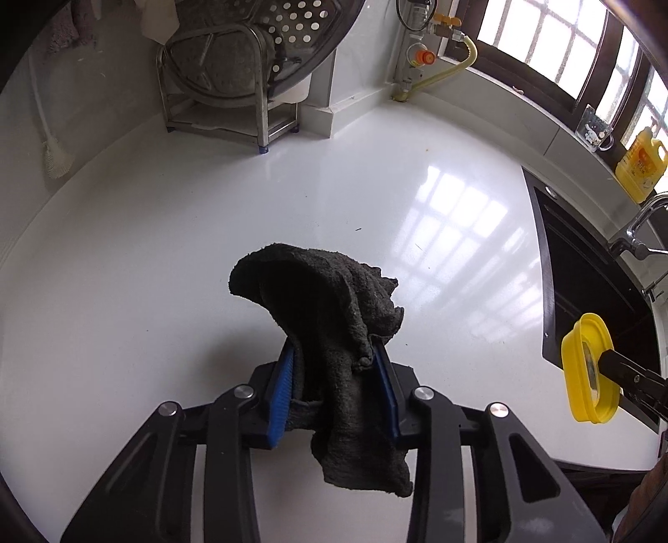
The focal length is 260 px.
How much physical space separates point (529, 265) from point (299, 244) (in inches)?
10.38

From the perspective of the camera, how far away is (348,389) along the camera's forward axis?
0.307 ft

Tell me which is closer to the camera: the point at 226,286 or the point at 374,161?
the point at 226,286

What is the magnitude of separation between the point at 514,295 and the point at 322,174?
240mm

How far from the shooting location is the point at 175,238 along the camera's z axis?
0.198m

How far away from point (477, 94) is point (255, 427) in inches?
25.11

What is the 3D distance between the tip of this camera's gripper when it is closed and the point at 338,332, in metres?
0.031

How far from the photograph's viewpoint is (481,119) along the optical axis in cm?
41.4

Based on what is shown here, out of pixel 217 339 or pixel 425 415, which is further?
pixel 217 339

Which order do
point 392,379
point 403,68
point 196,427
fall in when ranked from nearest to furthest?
1. point 196,427
2. point 392,379
3. point 403,68

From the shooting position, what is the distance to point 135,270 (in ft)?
0.575

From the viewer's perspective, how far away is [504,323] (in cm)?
19.3

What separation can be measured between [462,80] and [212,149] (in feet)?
1.684

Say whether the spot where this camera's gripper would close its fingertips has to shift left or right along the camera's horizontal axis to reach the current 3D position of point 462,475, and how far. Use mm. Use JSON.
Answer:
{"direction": "right", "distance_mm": 32}

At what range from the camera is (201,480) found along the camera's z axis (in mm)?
103

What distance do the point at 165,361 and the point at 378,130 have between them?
400 mm

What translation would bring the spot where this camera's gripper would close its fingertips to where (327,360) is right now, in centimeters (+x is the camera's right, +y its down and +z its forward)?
(-0.2, -0.2, -3.1)

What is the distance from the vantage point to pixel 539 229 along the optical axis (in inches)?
11.20

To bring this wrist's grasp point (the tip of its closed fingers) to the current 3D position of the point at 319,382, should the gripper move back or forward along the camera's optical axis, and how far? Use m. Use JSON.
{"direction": "back", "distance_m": 0.026}

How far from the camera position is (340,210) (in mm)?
236

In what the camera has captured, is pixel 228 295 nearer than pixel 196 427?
No

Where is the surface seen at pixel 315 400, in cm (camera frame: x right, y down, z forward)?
(-0.8, 5.3, 10.2)

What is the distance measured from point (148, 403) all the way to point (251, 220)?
17.3cm

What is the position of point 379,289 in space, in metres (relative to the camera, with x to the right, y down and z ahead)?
(0.021, 0.004, 0.118)

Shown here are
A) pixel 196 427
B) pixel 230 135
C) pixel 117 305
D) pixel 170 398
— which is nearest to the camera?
pixel 196 427

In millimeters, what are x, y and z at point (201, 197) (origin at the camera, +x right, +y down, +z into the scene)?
(-136, -84, 227)

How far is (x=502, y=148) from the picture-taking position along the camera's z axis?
0.429 metres
